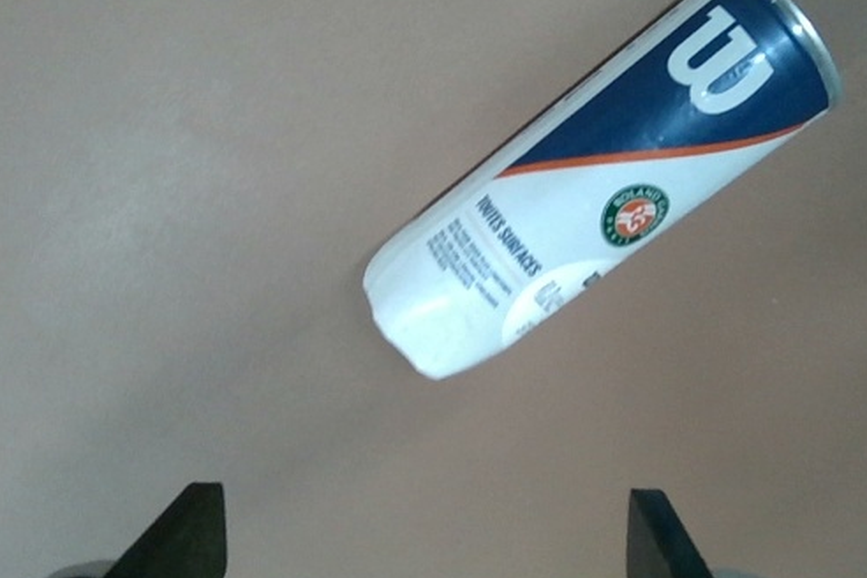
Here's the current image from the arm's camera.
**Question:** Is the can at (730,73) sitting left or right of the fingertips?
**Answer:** Confirmed: right.

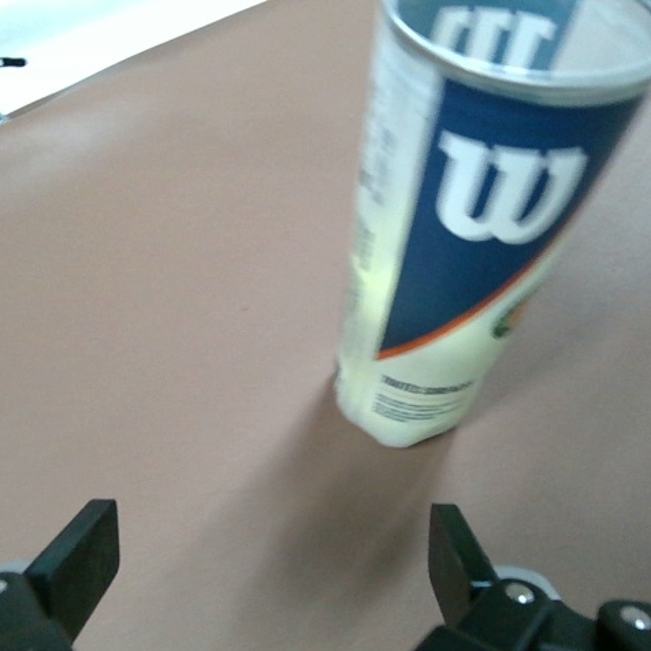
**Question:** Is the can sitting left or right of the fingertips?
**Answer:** Confirmed: right.

